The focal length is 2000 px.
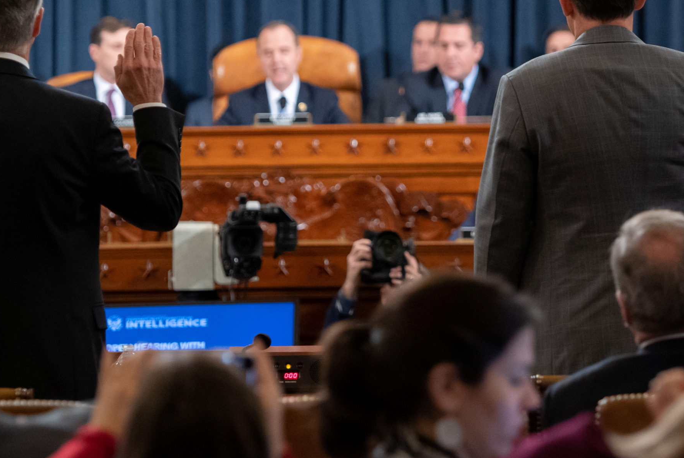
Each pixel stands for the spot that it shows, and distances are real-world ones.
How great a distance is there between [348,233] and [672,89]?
3.74 metres

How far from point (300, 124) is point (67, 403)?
20.8ft

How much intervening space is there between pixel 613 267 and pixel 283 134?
19.3 feet

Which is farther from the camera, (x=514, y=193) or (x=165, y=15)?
(x=165, y=15)

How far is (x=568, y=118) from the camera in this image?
3.96m

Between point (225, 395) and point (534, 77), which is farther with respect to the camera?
point (534, 77)

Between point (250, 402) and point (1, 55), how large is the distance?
202cm

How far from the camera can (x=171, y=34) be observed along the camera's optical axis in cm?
1529

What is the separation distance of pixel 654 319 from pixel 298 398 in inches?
22.7

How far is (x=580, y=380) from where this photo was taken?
3010 millimetres

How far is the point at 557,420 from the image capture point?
3.06m

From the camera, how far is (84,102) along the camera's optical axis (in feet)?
12.4

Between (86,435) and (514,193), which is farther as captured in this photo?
(514,193)

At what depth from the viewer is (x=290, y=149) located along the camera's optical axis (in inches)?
353

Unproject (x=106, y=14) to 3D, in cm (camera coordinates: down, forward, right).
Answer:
(-164, 1528, -180)

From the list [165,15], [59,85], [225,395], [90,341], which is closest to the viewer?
[225,395]

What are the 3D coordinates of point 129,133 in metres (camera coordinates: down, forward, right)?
(-0.43, 9.04, -0.96)

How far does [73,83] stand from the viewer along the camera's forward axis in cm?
1275

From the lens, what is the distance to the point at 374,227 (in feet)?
24.9

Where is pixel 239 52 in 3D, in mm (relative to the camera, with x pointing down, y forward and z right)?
(-1217, 13749, -706)

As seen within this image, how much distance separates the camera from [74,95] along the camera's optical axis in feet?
12.5

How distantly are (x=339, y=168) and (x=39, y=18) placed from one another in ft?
16.2

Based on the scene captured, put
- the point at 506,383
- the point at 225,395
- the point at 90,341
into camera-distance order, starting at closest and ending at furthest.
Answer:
the point at 225,395 < the point at 506,383 < the point at 90,341
